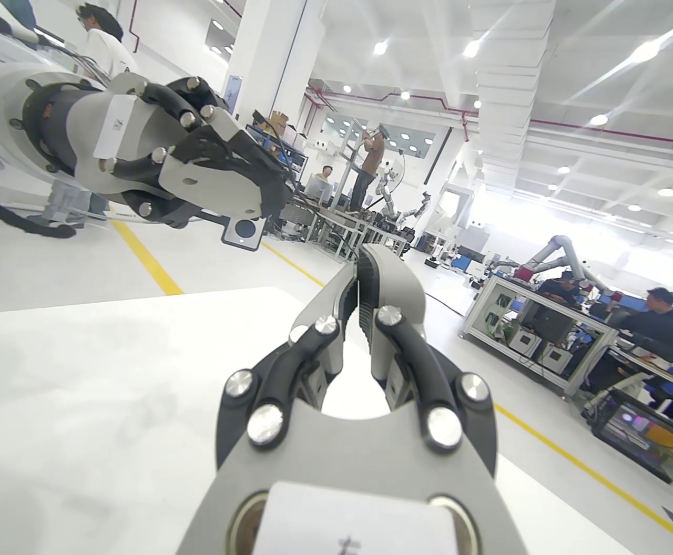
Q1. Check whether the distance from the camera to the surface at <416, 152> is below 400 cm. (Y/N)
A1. N

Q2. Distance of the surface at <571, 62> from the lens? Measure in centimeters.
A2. Looks like 353.4 cm.

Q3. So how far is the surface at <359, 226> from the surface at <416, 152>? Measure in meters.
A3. They're about 3.806 m apart.

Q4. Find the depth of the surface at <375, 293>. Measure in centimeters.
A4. The depth is 9.8 cm.

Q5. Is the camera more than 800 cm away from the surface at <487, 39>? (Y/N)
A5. N

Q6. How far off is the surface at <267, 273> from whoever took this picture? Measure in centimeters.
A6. 246.0 cm.

